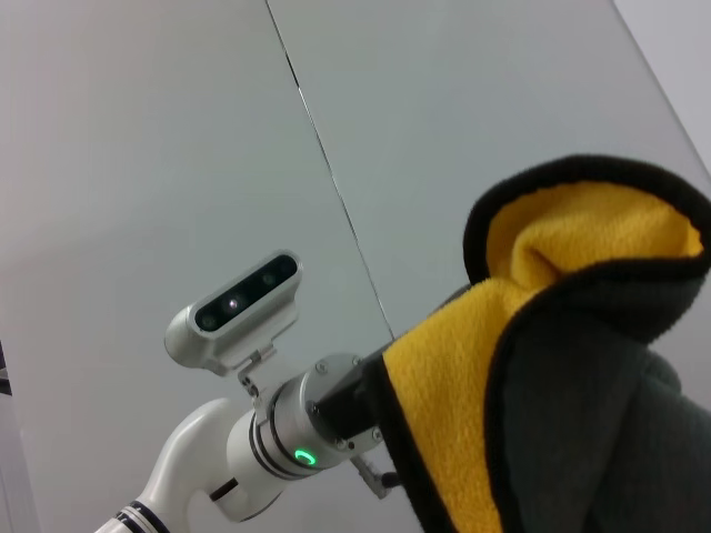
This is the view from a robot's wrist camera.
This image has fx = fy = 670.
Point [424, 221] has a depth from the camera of 69.0 cm.
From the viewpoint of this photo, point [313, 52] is 75.1 cm away.
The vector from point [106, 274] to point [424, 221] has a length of 32.2 cm.
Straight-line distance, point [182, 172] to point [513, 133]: 35.3 cm.
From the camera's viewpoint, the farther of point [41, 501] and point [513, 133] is point [513, 133].
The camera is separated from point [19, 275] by 67.1 cm.
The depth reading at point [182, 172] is 70.7 cm.
